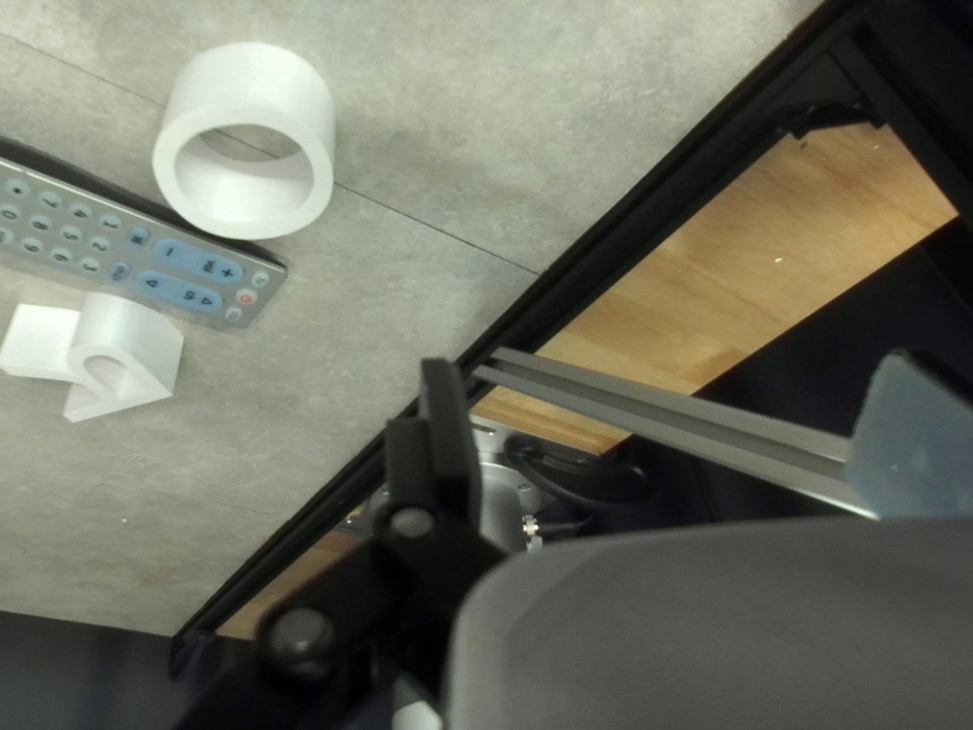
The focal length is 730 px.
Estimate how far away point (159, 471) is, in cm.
51.4
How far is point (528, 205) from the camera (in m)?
0.334
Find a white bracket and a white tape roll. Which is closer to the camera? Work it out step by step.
White bracket: pixel (109, 345), depth: about 34.5 cm
White tape roll: pixel (244, 84), depth: about 25.3 cm
Comparison: 25.3 < 34.5
Answer: white tape roll
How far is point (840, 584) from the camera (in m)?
0.078
